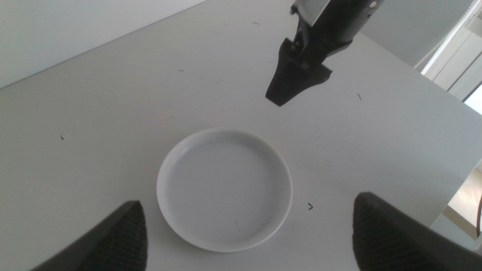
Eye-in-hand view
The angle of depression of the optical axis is 52 deg.
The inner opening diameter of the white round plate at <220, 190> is 19 centimeters.
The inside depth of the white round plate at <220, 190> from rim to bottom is 2 centimeters.
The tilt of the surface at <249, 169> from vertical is 87 deg.
